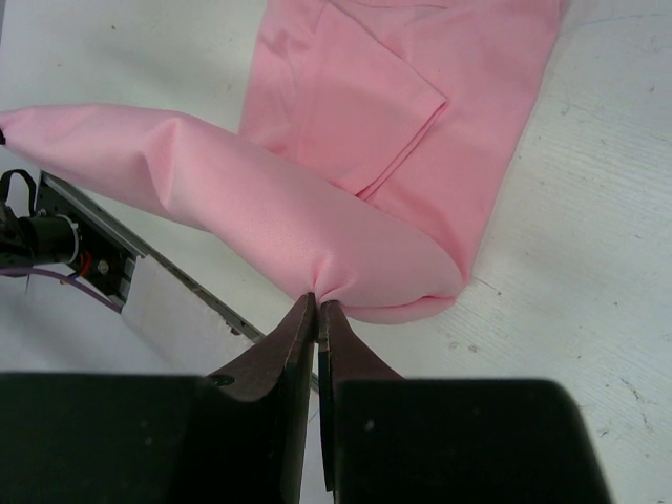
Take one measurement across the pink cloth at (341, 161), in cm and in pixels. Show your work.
True span ≈ 30.2 cm
Edge pixels: (35, 161), (508, 161)
Span in pixels = 508 - 35 = 473 px
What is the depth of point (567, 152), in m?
0.27
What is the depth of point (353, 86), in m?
0.34
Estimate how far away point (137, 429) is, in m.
0.03
